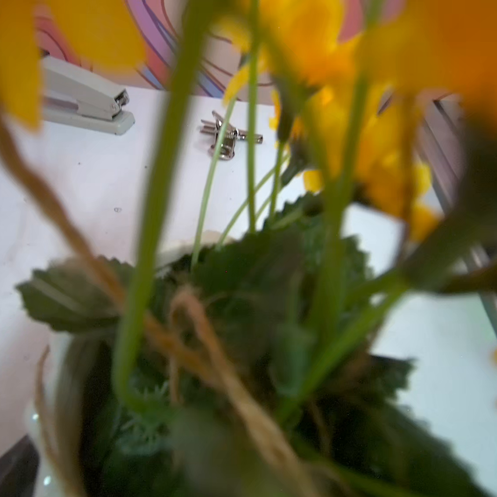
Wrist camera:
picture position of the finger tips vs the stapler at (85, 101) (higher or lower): lower
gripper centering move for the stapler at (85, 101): 12.6 cm to the left and 8.7 cm up
